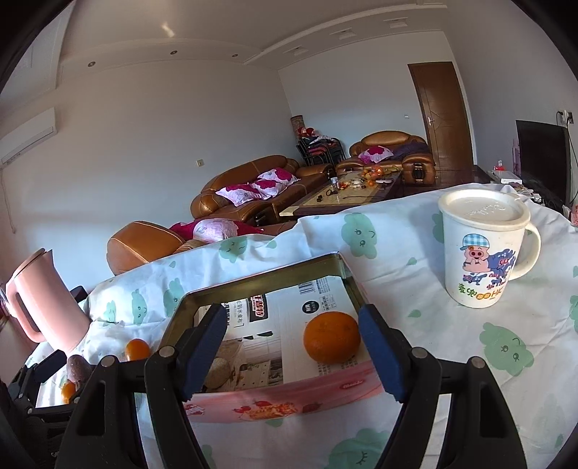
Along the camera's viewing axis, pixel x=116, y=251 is 1.177 m out.
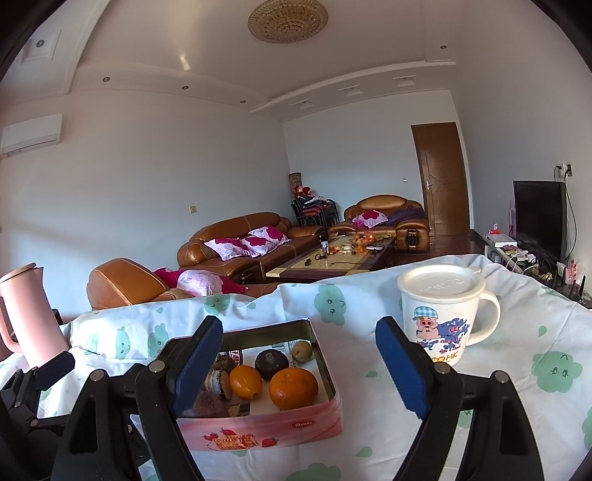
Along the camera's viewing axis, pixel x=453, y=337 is 0.170 m out.
